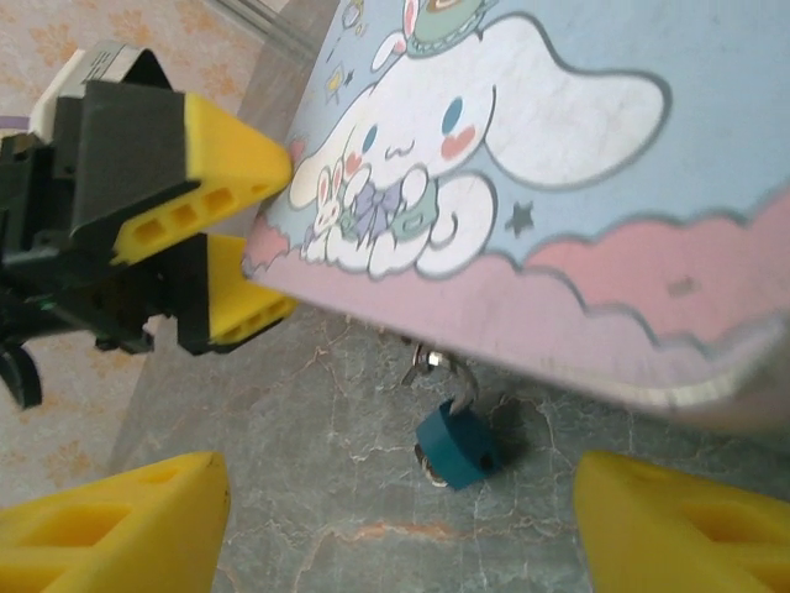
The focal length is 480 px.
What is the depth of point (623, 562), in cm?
7.5
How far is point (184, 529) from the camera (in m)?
0.077
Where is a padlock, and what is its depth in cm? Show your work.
Location: (457, 444)
Opposite edges: (432, 412), (480, 478)
Size in pixels = √((480 - 432)² + (478 - 412)²) = 82 px
Physical size ≈ 2.4 cm
Distance from the camera = focal length · physical size / size in pixels = 480 · 2.4 / 82 = 14.0 cm
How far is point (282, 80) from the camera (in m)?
0.543
